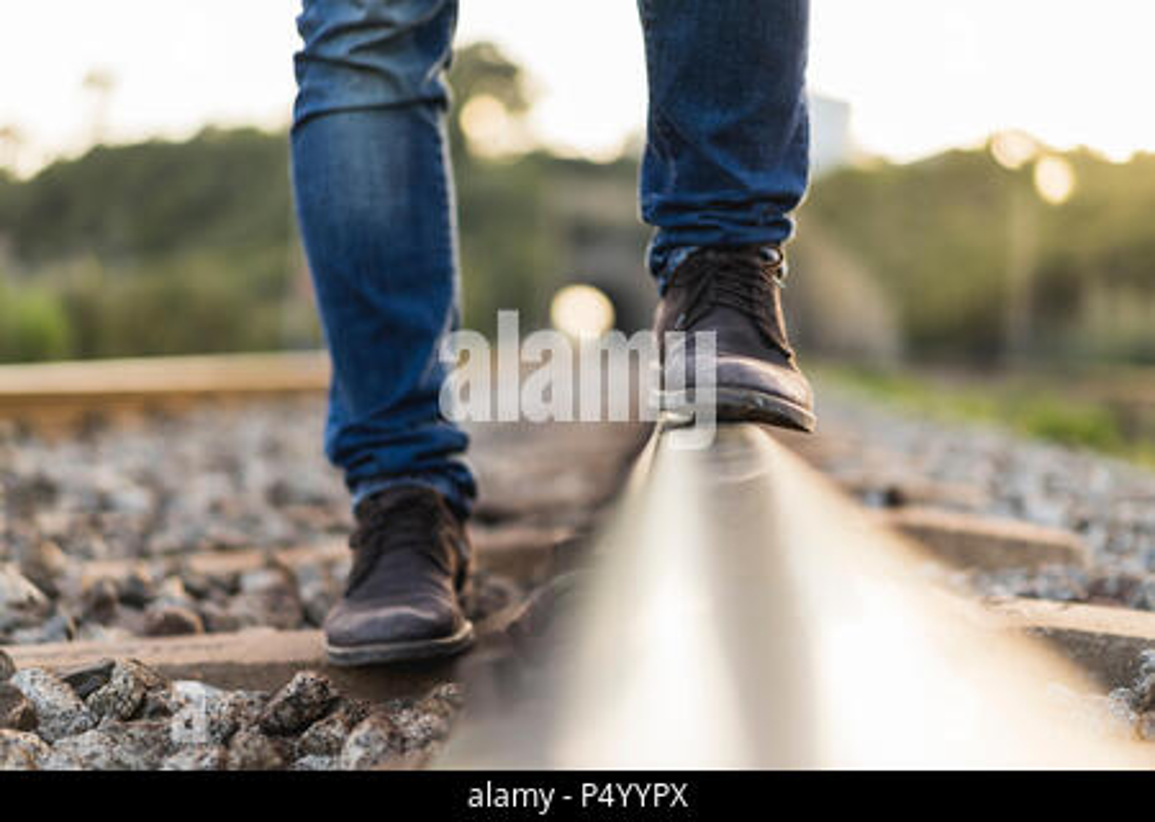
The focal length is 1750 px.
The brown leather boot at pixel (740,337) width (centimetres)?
Roughly 9.1 cm.
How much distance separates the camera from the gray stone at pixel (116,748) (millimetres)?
Roughly 1059 mm.
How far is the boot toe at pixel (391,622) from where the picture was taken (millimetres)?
Roughly 1259 mm.
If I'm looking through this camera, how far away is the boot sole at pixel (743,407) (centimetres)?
Roughly 115.3 cm.
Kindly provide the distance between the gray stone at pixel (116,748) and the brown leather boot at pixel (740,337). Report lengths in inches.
Roughly 19.5 in.
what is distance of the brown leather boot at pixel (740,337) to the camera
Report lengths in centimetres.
Roughly 122.3 cm.
